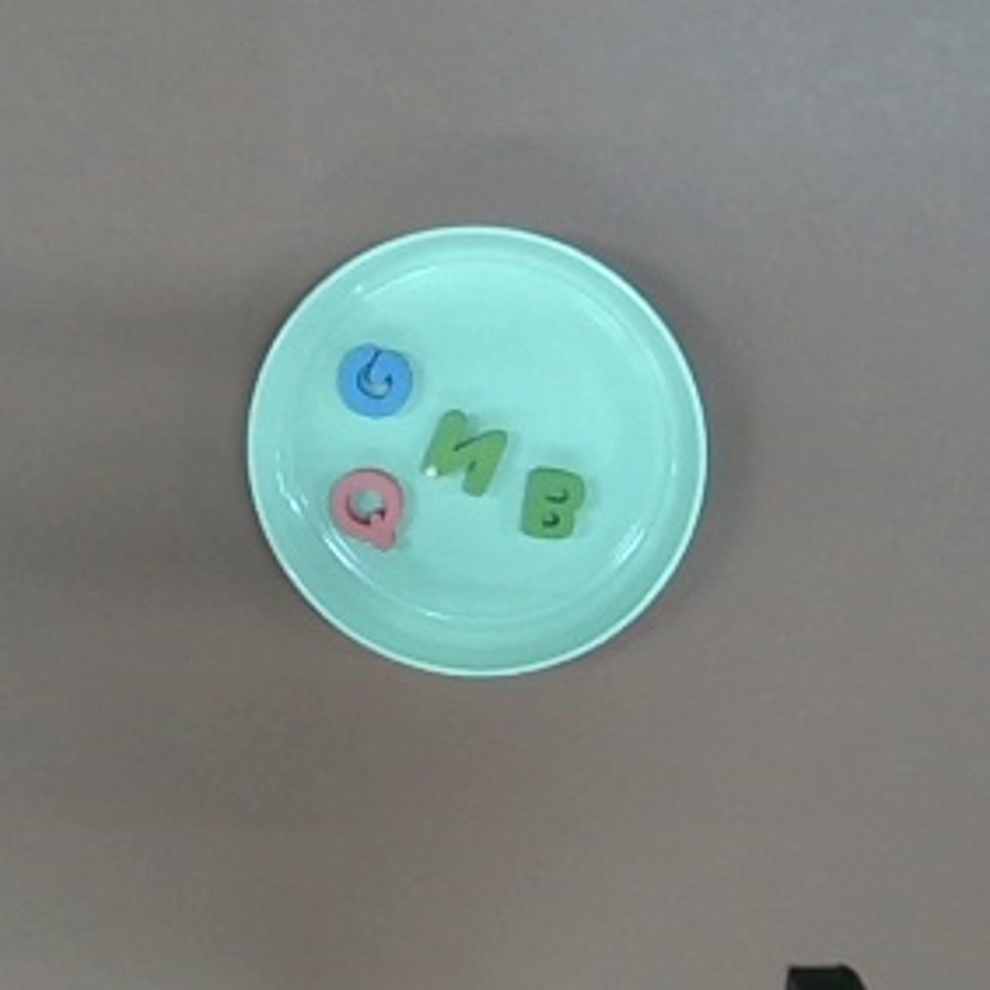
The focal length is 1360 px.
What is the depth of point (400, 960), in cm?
67.6
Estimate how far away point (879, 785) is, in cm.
63.0
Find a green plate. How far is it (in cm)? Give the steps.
Pixel: (481, 442)
Endpoints: (250, 451), (704, 451)
Span in pixels = 704 - 250 = 454 px
Actual span ≈ 19.9 cm
Distance = focal length × actual span / span in pixels = 1360 × 19.9 / 454 = 59.6 cm
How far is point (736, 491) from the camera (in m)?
0.60
